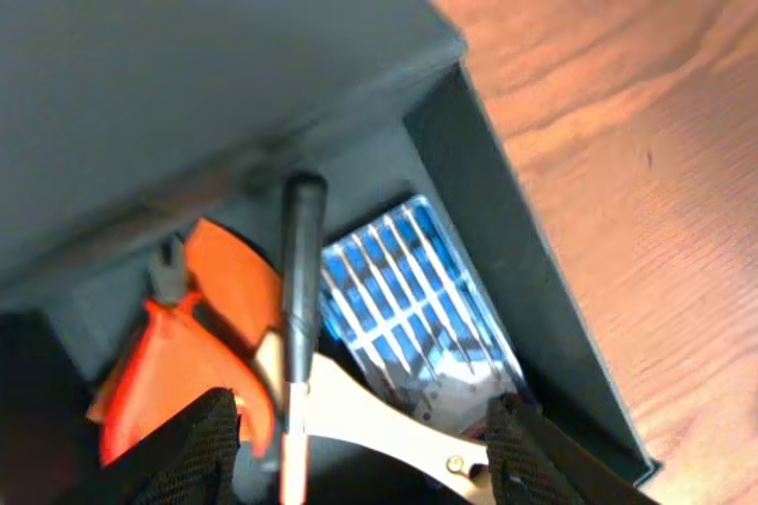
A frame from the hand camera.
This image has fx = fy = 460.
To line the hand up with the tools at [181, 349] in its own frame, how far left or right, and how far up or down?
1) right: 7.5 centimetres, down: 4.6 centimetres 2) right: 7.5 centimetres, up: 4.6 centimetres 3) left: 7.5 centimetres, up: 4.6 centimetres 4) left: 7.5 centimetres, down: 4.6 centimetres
4)
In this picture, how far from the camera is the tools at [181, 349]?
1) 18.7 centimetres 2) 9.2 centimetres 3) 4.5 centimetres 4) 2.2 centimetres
1)
